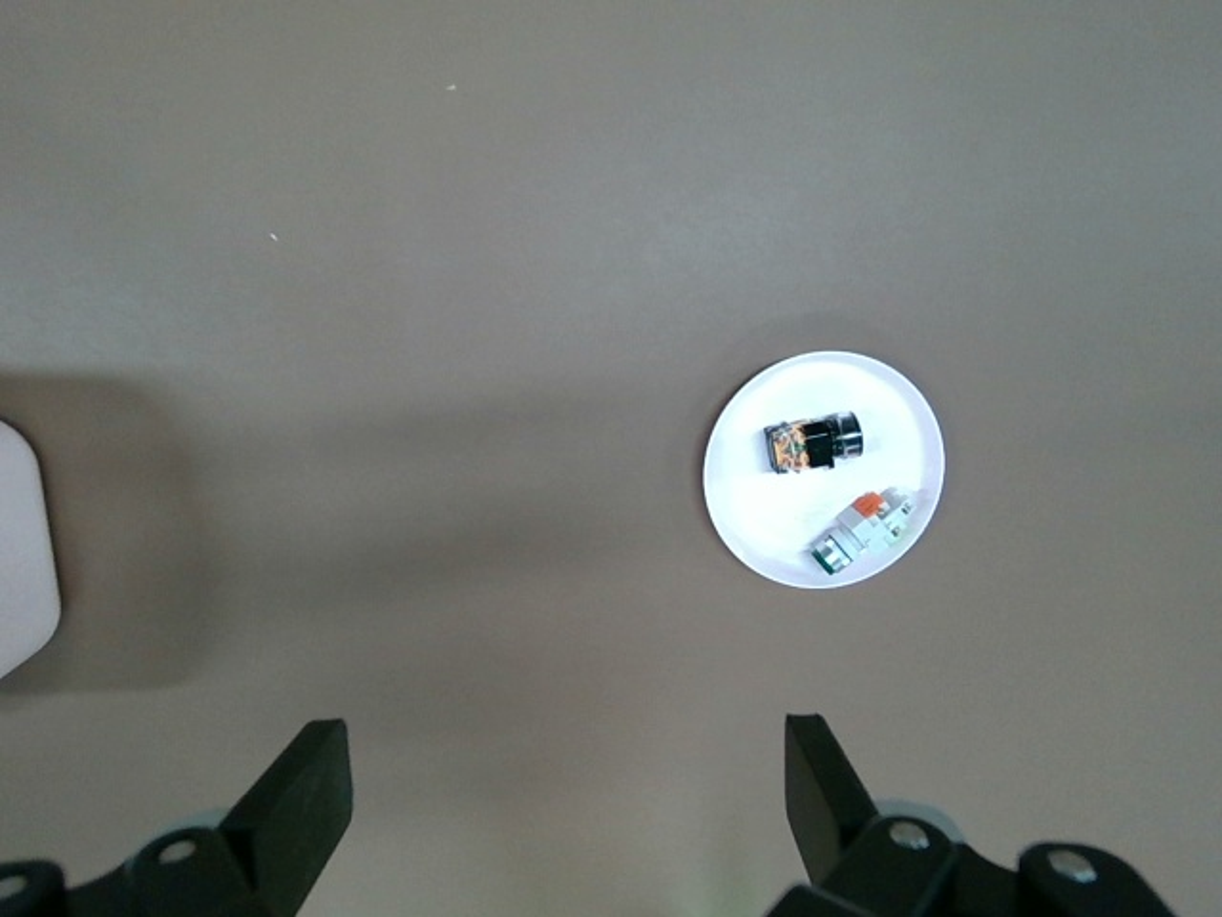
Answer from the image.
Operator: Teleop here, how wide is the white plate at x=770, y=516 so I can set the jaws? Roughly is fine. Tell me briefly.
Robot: Around 185 millimeters, I'd say.
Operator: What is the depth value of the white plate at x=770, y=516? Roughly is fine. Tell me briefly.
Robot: Maybe 578 millimeters.
